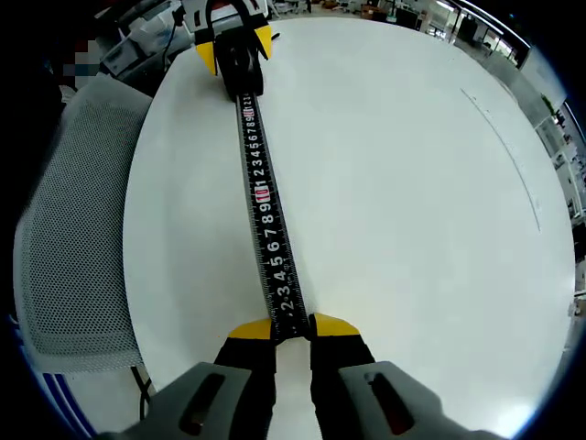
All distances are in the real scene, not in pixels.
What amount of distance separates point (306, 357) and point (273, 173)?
14.0cm

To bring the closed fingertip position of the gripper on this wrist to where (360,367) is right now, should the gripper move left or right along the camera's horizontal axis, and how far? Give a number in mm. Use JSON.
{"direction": "right", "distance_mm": 20}

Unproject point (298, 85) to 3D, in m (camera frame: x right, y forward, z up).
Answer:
(0.003, 0.190, 0.171)

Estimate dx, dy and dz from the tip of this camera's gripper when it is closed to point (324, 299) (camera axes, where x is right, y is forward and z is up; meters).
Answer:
(0.016, 0.003, 0.011)

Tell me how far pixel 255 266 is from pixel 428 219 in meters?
0.148

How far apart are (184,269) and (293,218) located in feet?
0.328

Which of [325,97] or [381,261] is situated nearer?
[381,261]

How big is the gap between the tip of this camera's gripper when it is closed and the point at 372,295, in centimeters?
5.2

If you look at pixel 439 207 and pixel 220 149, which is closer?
pixel 439 207

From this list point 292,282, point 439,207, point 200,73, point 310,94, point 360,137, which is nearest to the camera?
point 292,282

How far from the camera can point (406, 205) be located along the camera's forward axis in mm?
143

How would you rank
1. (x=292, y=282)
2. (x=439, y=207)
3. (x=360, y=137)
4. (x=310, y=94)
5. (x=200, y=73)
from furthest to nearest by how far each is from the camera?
(x=200, y=73), (x=310, y=94), (x=360, y=137), (x=439, y=207), (x=292, y=282)

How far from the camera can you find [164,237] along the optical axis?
0.485 feet

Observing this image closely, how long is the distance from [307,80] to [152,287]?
0.941 ft

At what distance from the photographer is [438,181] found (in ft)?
0.483

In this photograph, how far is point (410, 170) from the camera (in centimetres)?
15.1

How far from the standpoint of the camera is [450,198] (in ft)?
0.465

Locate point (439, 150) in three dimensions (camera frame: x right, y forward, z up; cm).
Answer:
(15.5, 15.7, 8.2)

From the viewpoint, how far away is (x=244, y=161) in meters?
0.151

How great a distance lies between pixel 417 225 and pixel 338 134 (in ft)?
0.356

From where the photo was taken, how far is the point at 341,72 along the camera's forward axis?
0.647 feet

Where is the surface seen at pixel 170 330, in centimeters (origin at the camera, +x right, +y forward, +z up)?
(-10.9, 12.5, -9.0)

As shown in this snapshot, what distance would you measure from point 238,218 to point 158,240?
8.5 cm

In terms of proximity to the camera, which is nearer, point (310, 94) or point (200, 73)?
point (310, 94)

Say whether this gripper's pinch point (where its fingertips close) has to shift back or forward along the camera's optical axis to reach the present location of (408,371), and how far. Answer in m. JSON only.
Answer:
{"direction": "back", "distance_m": 0.020}

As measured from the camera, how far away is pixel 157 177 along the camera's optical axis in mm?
168

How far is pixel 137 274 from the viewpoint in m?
0.140
